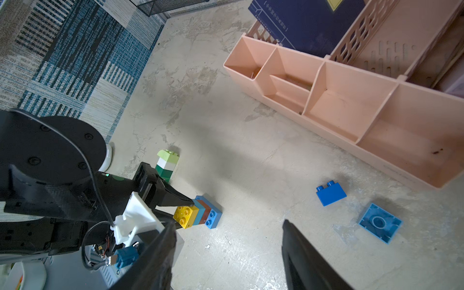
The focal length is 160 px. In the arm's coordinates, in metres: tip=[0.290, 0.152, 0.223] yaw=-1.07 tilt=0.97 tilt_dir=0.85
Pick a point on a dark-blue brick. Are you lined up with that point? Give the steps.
Dark-blue brick: pixel (331, 193)
Where the gripper would land if lowered vertically: (287, 227)
Gap right in the picture ~ 0.070 m
Gap up in the picture ~ 0.042 m
Picture right, in the arm's axes = (cos(yaw), sin(yaw)) = (cos(-1.07), sin(-1.07)) = (0.480, -0.877)
Picture up, in the arm's axes = (-sin(yaw), cos(yaw)) = (0.877, 0.480)
Move = gap right * picture right + gap up * picture up = 0.070 * (0.480, -0.877) + 0.042 * (0.877, 0.480) = (0.070, -0.041) m
Target = tip + move = (0.290, 0.152) + (0.070, -0.041) = (0.360, 0.111) m
Distance to move = sqrt(0.070**2 + (-0.041)**2) = 0.081 m
Lined up (within 0.02 m)? 0.081 >= 0.02, so no
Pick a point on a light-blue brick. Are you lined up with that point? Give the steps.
Light-blue brick: pixel (380, 222)
Where the gripper would land if lowered vertically: (287, 227)
Gap right in the picture ~ 0.116 m
Gap up in the picture ~ 0.007 m
Picture right, in the arm's axes = (cos(yaw), sin(yaw)) = (cos(-1.07), sin(-1.07)) = (0.480, -0.877)
Picture up, in the arm's axes = (-sin(yaw), cos(yaw)) = (0.877, 0.480)
Move = gap right * picture right + gap up * picture up = 0.116 * (0.480, -0.877) + 0.007 * (0.877, 0.480) = (0.062, -0.098) m
Target = tip + move = (0.290, 0.152) + (0.062, -0.098) = (0.352, 0.054) m
Distance to move = sqrt(0.062**2 + (-0.098)**2) = 0.116 m
Lined up (within 0.02 m)? 0.116 >= 0.02, so no
